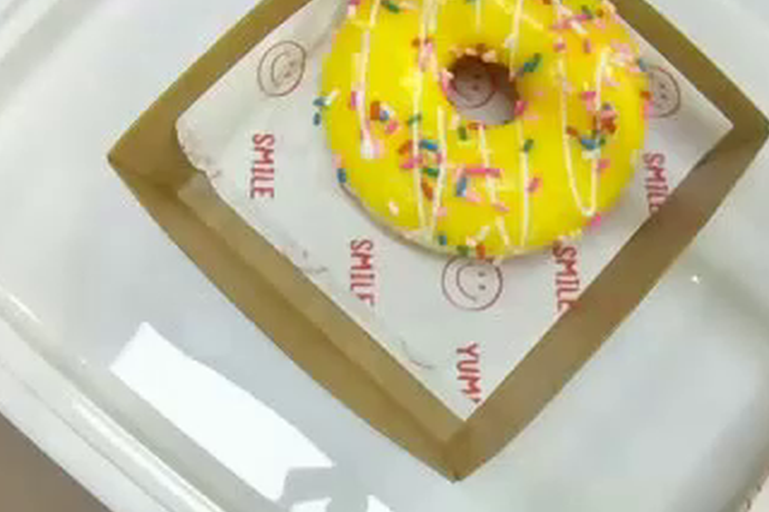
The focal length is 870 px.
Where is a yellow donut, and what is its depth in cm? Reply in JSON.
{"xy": [455, 183], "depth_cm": 22.5}
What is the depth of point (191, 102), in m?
0.23
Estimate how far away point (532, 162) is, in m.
0.23
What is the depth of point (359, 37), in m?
0.23
